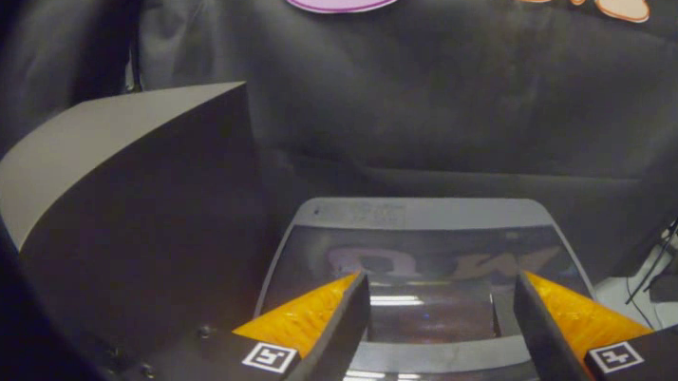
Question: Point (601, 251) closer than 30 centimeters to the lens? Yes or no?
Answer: no

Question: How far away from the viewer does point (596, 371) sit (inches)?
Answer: 1.9 inches

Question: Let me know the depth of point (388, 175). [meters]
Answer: 0.550 meters

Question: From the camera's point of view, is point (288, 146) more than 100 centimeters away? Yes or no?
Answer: no

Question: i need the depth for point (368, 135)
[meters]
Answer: 0.510 meters

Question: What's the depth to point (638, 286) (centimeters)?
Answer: 76.1 centimeters

